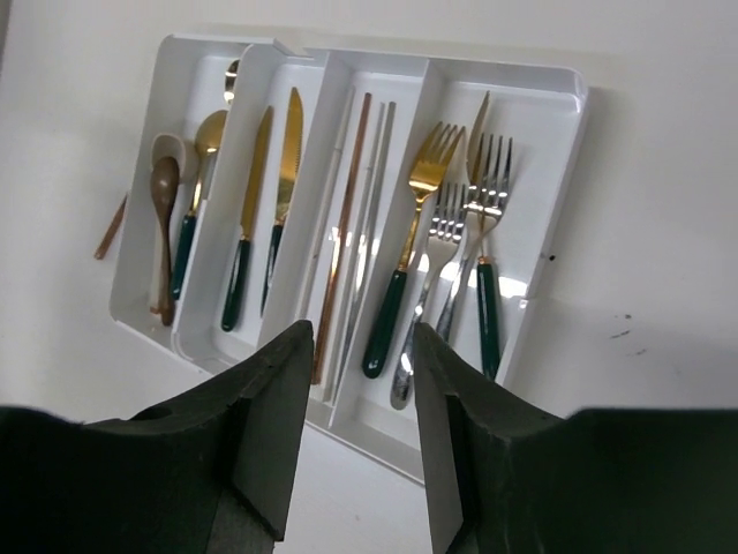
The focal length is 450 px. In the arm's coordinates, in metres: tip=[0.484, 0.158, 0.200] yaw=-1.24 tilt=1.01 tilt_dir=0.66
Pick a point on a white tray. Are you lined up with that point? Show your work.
White tray: at (539, 103)
Spot straight below the gripper: (487, 316)
Error right in the image ≈ 0.034 m
Error up in the image ≈ 0.138 m
Image right, in the arm's axes = (cos(yaw), sin(yaw)) = (cos(-1.24), sin(-1.24)) = (0.325, -0.946)
Image up, in the arm's axes = (-sin(yaw), cos(yaw)) = (0.946, 0.325)
Move = error right × image right + error up × image up = 0.034 × (0.325, -0.946) + 0.138 × (0.946, 0.325) = (0.142, 0.013) m
New position = tip + move = (0.484, 0.158) + (0.142, 0.013) = (0.626, 0.171) m
Length of the move = √(0.142² + 0.013²) = 0.143 m
Lined up (within 0.02 m)? 0.143 ≥ 0.02, so no
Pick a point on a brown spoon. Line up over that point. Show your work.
Brown spoon: at (165, 173)
Spot straight below the gripper: (487, 316)
Error right in the image ≈ -0.284 m
Error up in the image ≈ 0.123 m
Image right, in the arm's axes = (cos(yaw), sin(yaw)) = (cos(-1.24), sin(-1.24)) = (0.325, -0.946)
Image up, in the arm's axes = (-sin(yaw), cos(yaw)) = (0.946, 0.325)
Move = error right × image right + error up × image up = -0.284 × (0.325, -0.946) + 0.123 × (0.946, 0.325) = (0.024, 0.309) m
New position = tip + move = (0.484, 0.158) + (0.024, 0.309) = (0.508, 0.467) m
Length of the move = √(0.024² + 0.309²) = 0.310 m
Lined up before moving (within 0.02 m)? 0.310 ≥ 0.02, so no
